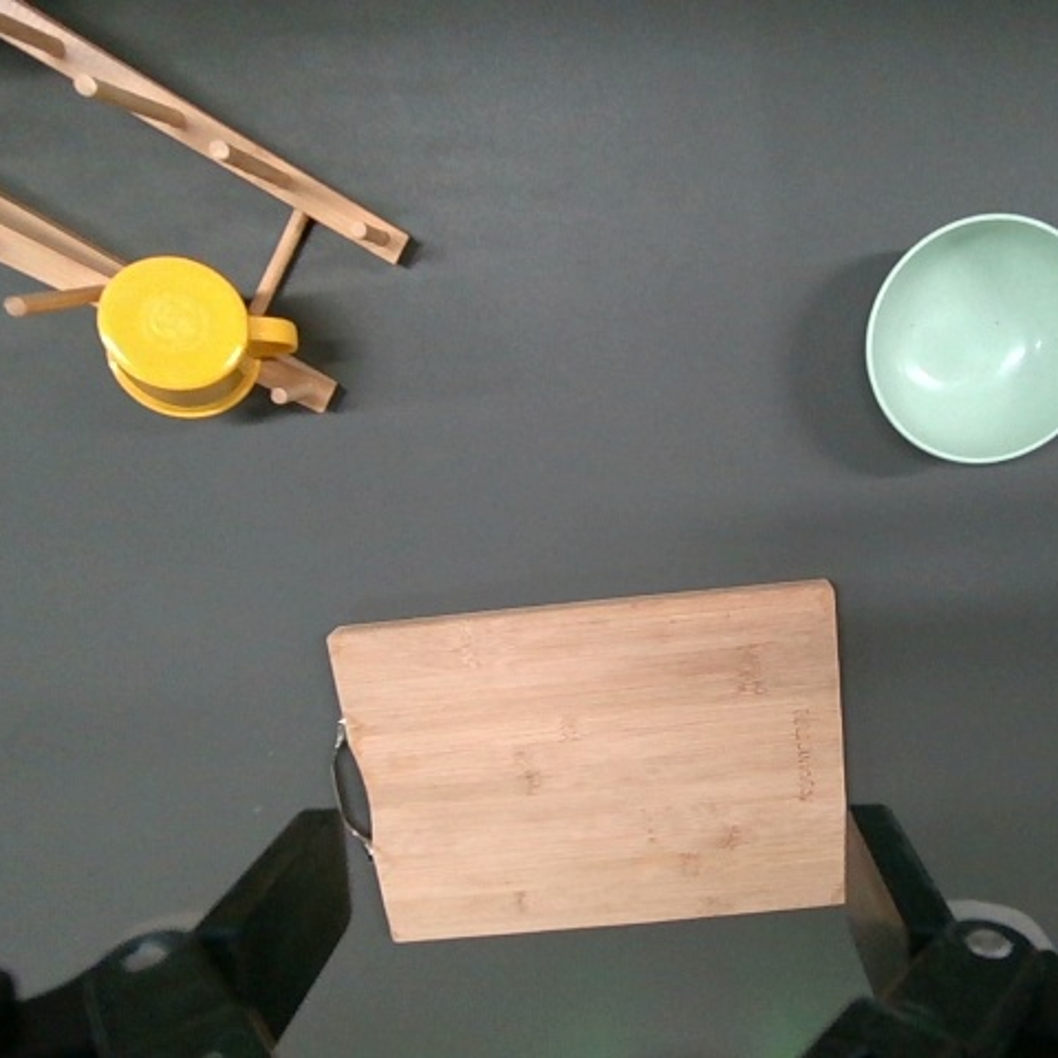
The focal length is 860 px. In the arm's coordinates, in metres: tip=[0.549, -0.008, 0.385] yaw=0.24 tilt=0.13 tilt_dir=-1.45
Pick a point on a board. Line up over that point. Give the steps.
Board: pixel (594, 748)
Where the gripper would land: (645, 503)
Offset right in the image ≈ -0.037 m
Offset up in the image ≈ -0.165 m
Image right, in the arm's axes = (cos(yaw), sin(yaw)) = (cos(0.24), sin(0.24)) = (0.971, 0.238)
Image up, in the arm's axes = (-sin(yaw), cos(yaw)) = (-0.238, 0.971)
Move = offset right × image right + offset up × image up = -0.037 × (0.971, 0.238) + (-0.165) × (-0.238, 0.971) = (0.003, -0.169) m
Goal = tip + move = (0.549, -0.008) + (0.003, -0.169) = (0.552, -0.177) m
Distance to move = √(0.003² + (-0.169)²) = 0.169 m
Lined up before moving (within 0.02 m)? 0.169 ≥ 0.02, so no
